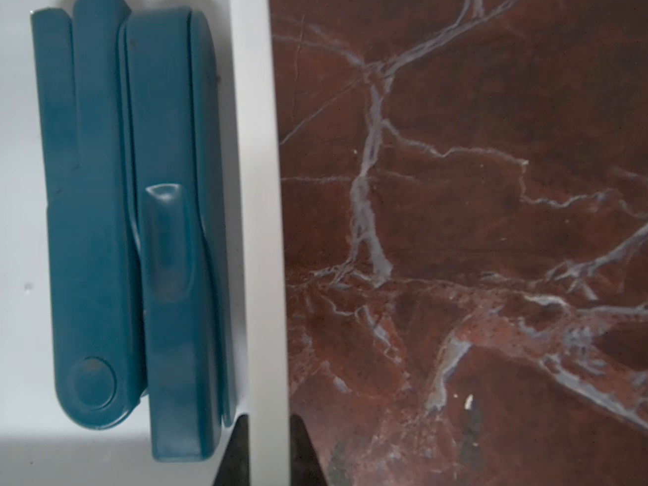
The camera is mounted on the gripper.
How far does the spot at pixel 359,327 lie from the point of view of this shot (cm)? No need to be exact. approx. 14cm
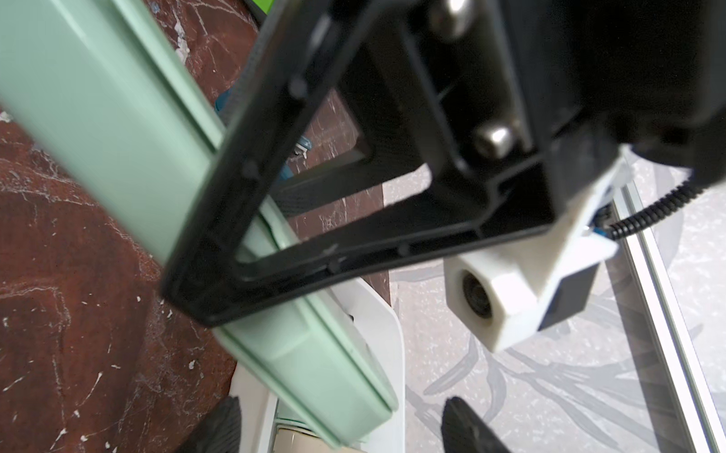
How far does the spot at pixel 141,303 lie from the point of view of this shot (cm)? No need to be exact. approx. 21cm
